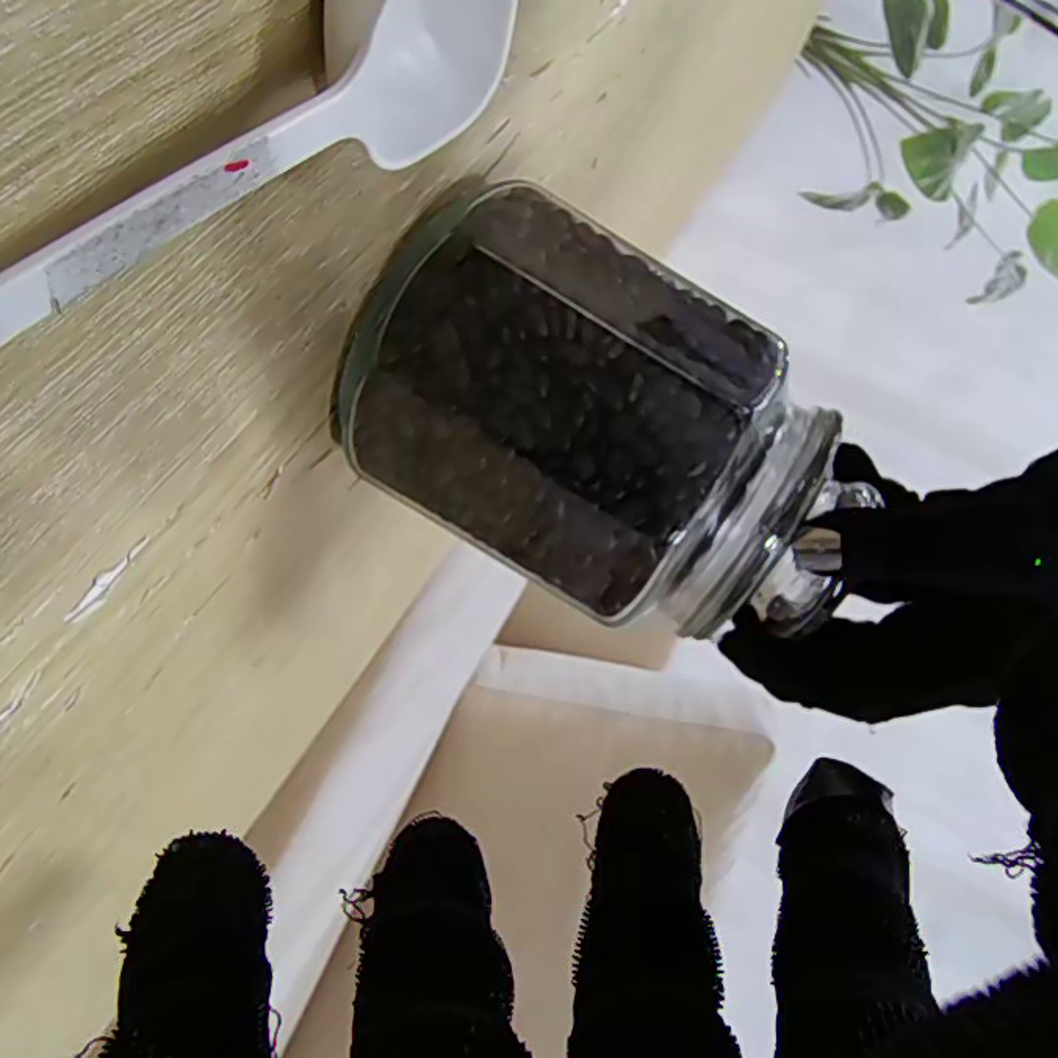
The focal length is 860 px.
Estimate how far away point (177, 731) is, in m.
0.312
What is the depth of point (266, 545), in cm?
29.2
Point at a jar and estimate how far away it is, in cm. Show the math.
Location: (567, 409)
Edge pixels: (378, 288), (792, 540)
Span in pixels = sqrt((792 - 378)**2 + (540 - 288)**2) = 485 px
Actual span ~ 14.9 cm
Depth = focal length * actual span / span in pixels = 860 * 14.9 / 485 = 26.4 cm
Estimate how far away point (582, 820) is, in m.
0.568
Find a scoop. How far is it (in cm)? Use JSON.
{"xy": [413, 49], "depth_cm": 17.2}
